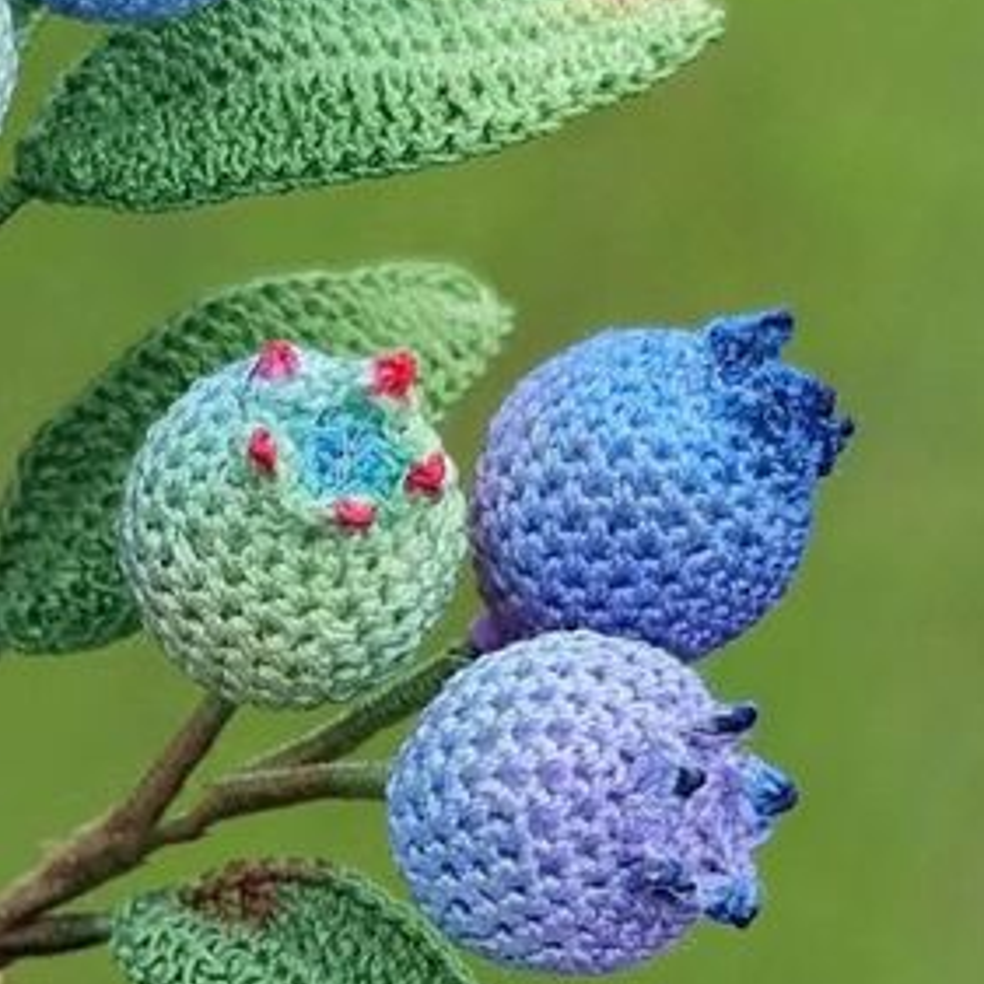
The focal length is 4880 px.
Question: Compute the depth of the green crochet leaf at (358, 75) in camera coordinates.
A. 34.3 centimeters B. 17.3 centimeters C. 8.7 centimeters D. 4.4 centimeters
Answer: B

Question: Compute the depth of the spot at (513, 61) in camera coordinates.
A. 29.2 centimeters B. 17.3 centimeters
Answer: B

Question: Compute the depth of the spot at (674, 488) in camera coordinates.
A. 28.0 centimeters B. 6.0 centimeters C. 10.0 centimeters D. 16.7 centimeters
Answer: D

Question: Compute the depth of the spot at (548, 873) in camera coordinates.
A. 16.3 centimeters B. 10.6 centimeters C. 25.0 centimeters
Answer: A

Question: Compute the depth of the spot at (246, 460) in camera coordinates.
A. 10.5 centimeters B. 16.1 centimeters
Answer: B

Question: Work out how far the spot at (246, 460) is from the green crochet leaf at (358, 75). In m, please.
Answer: 0.019 meters

